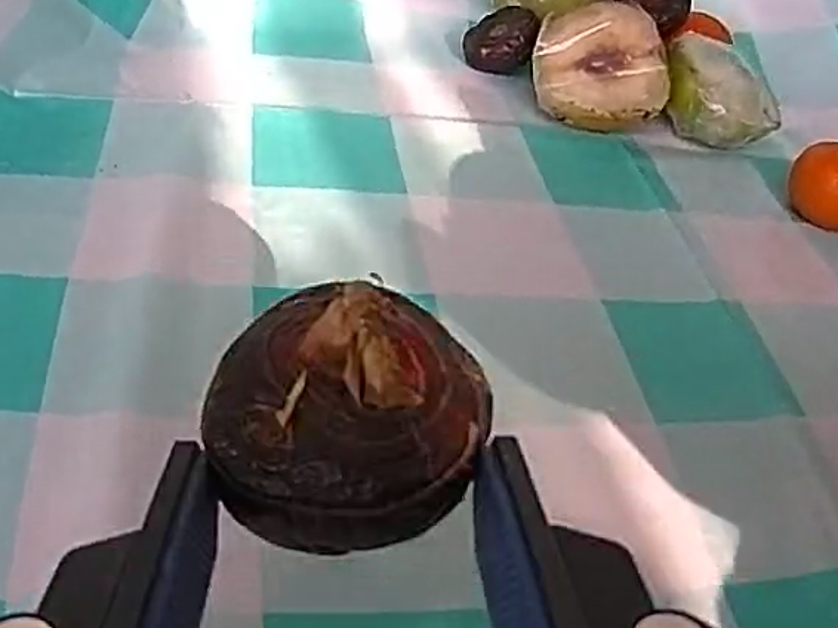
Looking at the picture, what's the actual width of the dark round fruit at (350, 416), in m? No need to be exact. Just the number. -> 0.04
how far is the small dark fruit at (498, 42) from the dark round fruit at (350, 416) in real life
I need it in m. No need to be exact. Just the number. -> 0.33
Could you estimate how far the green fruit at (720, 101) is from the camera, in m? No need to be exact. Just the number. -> 0.37
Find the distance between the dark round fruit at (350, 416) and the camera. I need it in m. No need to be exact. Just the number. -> 0.11
